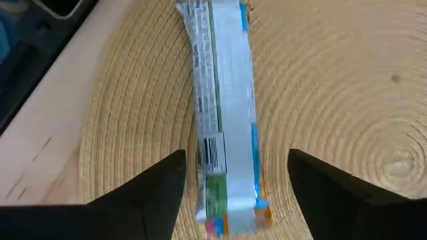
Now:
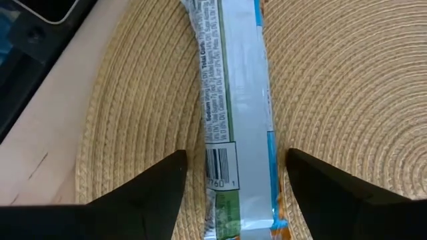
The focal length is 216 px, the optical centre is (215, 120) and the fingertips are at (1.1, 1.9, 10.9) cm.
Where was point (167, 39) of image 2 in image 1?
[163, 40]
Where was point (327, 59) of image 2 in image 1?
[307, 61]
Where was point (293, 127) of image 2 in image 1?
[275, 120]
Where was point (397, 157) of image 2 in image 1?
[365, 147]
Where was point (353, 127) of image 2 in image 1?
[327, 121]
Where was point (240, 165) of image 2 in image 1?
[227, 152]
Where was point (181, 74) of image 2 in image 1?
[176, 72]
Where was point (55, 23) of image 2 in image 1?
[61, 17]
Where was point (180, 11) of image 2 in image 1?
[176, 15]
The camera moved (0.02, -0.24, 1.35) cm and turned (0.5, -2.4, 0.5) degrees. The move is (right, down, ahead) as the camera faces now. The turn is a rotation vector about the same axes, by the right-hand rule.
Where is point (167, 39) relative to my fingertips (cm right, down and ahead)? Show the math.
Match in image 1: (163, 40)
Lens distortion: small
With the camera's turn undone = (163, 40) rotated by (-0.5, 2.4, -0.5) degrees = (172, 43)
Disparity in x = 172 - 167 = 5 px, too small to triangulate
Depth ~ 11.1 cm
Right of the camera = (x - centre x) * depth / focal length = (167 - 215) * 11.1 / 216 = -2.5 cm
Down from the camera = (y - centre y) * depth / focal length = (39 - 120) * 11.1 / 216 = -4.2 cm
From the fingertips = (right, down, depth) - fingertips = (-2.5, -4.2, 11.1) - (1.1, 1.9, 10.9) = (-3.6, -6.1, 0.2) cm
Between the fingers? no
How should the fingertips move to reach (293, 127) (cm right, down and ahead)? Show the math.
Match in image 1: (275, 120)
Lens distortion: small
With the camera's turn undone = (275, 120) rotated by (-0.5, 2.4, -0.5) degrees = (285, 121)
Disparity in x = 285 - 293 = -8 px, too small to triangulate
Depth ~ 11.3 cm
Right of the camera = (x - centre x) * depth / focal length = (293 - 215) * 11.3 / 216 = 4.1 cm
Down from the camera = (y - centre y) * depth / focal length = (127 - 120) * 11.3 / 216 = 0.4 cm
From the fingertips = (right, down, depth) - fingertips = (4.1, 0.4, 11.3) - (1.1, 1.9, 10.9) = (3.0, -1.5, 0.4) cm
Between the fingers? maybe
